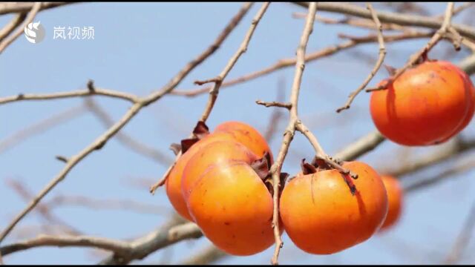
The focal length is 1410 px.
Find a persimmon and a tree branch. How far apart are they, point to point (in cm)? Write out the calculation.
Persimmon: at (229, 198), depth ≈ 84.5 cm
Tree branch: at (375, 66), depth ≈ 95.9 cm
Difference in the image plane ≈ 13.0 cm
Depth difference = 95.9 − 84.5 = 11.4 cm
Total distance = √(difference in the image plane² + depth difference²) = √(13.0² + 11.4²) = 17.3 cm
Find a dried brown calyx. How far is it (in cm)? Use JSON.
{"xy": [326, 166], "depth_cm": 86.6}
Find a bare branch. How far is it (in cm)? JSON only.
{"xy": [309, 58], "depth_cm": 126.2}
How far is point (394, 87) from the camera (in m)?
0.999
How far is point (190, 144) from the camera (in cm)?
95.8
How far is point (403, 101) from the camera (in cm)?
98.9
